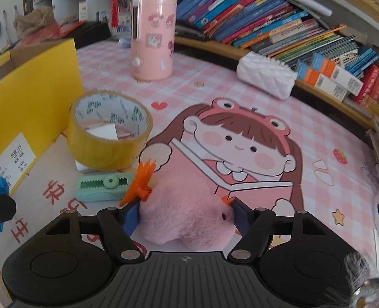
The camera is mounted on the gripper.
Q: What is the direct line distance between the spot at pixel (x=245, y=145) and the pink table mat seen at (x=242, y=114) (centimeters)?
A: Around 7 cm
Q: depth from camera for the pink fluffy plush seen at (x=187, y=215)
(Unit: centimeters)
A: Around 11 cm
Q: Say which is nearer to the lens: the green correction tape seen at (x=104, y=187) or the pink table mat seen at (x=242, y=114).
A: The green correction tape
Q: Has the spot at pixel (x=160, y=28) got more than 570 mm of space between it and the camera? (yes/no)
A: No
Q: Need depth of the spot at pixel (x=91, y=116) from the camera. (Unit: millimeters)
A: Around 195 mm
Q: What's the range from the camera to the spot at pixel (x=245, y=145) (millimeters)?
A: Around 241 mm
